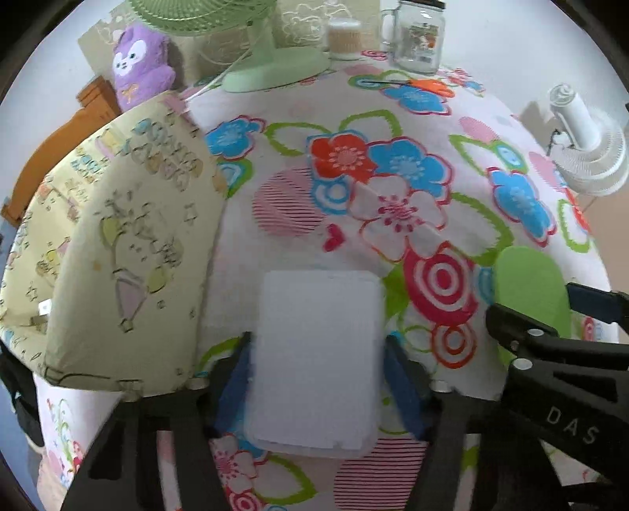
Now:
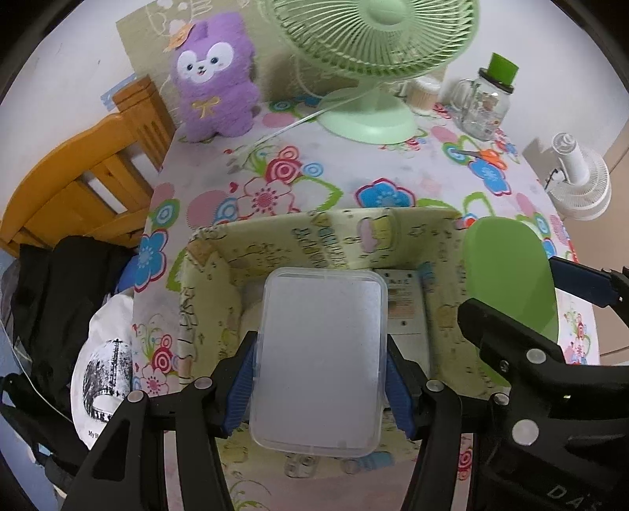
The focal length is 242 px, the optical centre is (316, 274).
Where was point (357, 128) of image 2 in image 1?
[244, 80]
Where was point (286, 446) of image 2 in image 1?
moved
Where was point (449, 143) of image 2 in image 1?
[363, 75]
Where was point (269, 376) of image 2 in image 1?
moved
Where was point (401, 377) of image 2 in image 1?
on the gripper
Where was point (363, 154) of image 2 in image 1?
[239, 101]
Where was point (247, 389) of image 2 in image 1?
on the gripper
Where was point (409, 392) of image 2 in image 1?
on the gripper
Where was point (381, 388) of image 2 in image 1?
on the gripper
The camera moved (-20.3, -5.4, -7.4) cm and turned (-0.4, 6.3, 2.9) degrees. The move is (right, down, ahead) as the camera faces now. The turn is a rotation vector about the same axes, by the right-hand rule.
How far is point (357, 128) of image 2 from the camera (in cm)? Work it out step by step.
Match in image 1: (244, 80)
Lens distortion: too large to triangulate
Depth by eye ≈ 30.9 cm
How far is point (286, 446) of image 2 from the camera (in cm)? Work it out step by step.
Match in image 1: it moved, so can't triangulate
Depth by eye ≈ 8.3 cm
